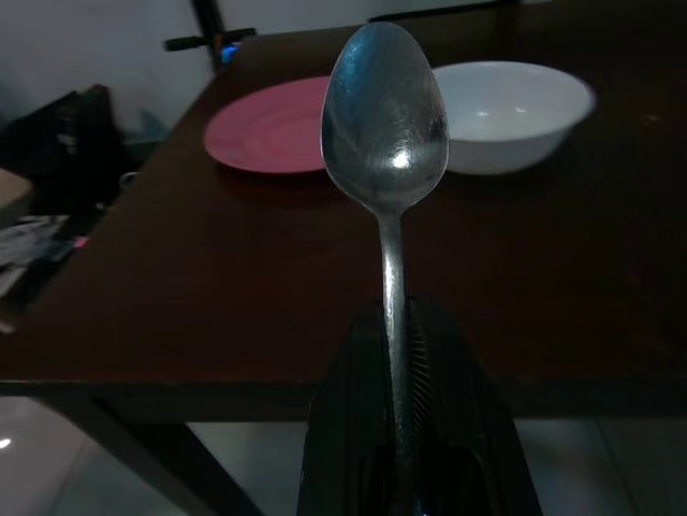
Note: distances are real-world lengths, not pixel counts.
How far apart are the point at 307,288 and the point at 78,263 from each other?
19.4 centimetres

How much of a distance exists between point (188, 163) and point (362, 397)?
1.333 ft

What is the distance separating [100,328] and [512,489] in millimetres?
284

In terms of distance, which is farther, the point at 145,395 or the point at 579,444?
the point at 579,444

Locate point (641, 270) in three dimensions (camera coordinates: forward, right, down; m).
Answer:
(0.253, 0.177, 0.010)

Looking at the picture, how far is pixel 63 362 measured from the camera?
256 mm

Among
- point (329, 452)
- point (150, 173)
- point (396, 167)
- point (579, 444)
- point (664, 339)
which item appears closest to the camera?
point (329, 452)

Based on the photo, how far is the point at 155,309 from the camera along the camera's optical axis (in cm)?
28.5

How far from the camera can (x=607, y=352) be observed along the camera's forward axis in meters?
0.214

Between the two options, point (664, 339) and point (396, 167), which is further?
point (664, 339)

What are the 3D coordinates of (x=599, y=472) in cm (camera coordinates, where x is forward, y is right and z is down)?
(80.9, 48.4, 41.7)

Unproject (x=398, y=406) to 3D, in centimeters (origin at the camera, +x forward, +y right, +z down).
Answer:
(8.3, 1.0, 3.0)

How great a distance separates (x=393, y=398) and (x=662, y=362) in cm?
18.9

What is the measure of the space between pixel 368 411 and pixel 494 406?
2.1cm

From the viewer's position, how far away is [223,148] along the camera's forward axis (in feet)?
1.346

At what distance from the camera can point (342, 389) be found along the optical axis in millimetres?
74

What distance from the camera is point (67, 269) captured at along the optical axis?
33.2 cm

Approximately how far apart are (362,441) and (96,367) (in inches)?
9.48

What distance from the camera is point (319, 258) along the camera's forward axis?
30.0 cm

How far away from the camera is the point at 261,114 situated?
45.8 centimetres

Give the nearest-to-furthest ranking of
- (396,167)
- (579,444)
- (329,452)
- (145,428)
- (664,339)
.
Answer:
(329,452) → (396,167) → (664,339) → (145,428) → (579,444)

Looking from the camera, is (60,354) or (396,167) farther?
(60,354)

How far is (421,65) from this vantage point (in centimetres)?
13.3
